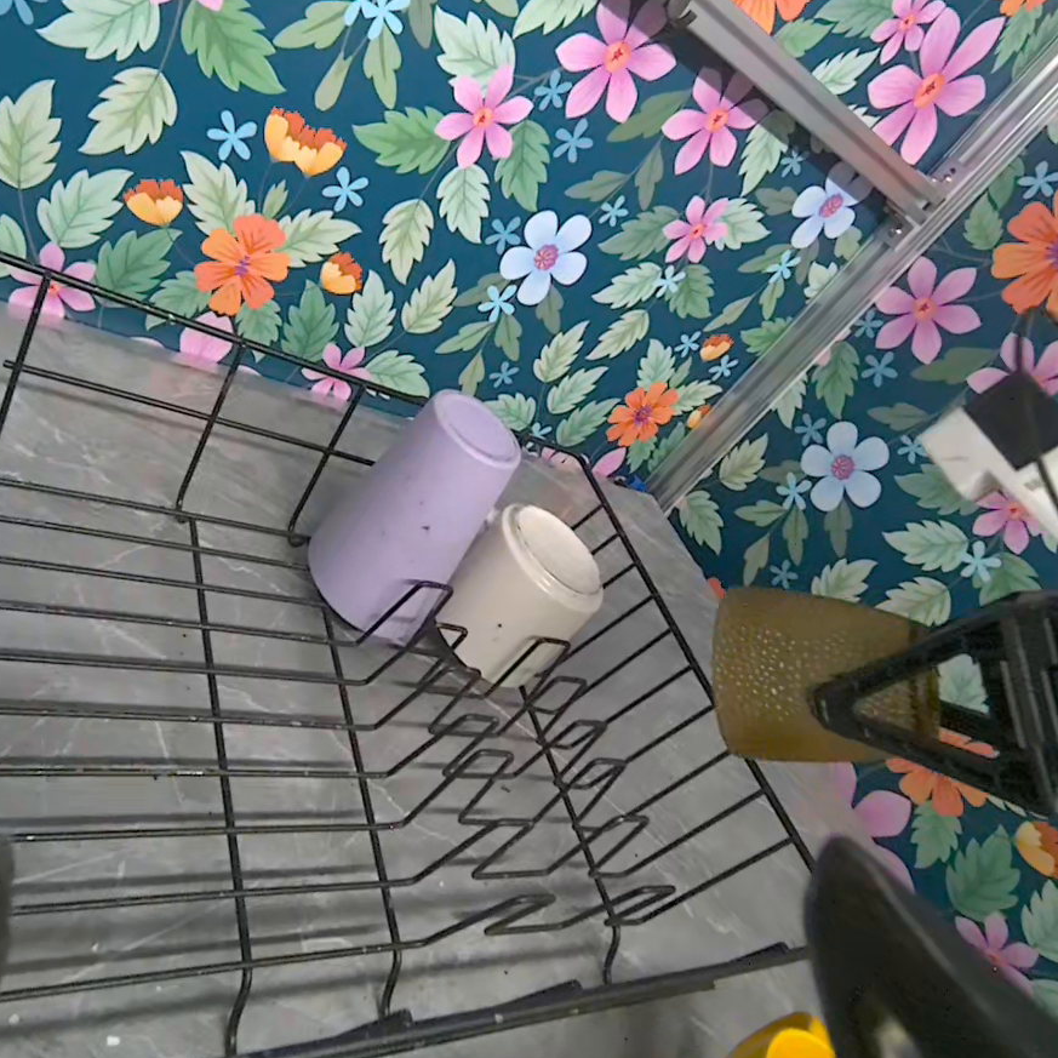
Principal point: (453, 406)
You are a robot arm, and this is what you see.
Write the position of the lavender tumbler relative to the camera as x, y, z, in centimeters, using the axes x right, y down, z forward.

(-0.8, 5.8, 46.5)

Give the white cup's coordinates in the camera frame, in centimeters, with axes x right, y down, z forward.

(6.9, 9.3, 48.8)

